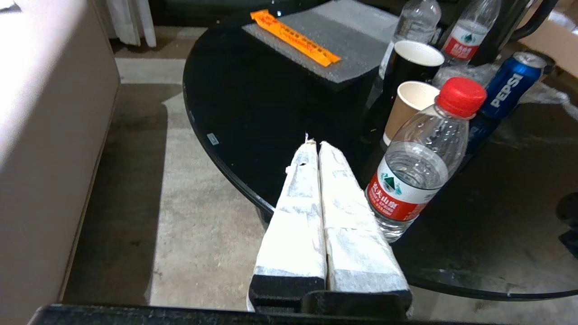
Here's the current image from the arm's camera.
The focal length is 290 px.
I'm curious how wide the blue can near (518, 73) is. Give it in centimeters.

6.0

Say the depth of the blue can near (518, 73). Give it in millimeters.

521

